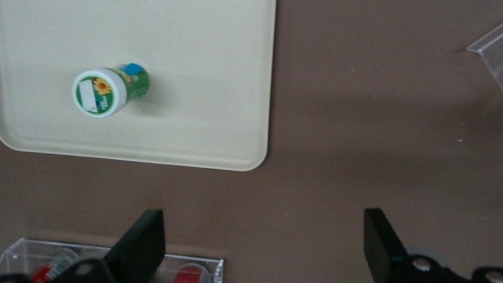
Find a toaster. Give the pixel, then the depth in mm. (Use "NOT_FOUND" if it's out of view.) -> NOT_FOUND
How far should I advance the hand so its fingertips are level with the tray at pixel (203, 41)? Report lengths in mm. (Use "NOT_FOUND" if it's out of view.) -> Around 298 mm.
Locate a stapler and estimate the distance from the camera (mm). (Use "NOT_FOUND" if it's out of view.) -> NOT_FOUND
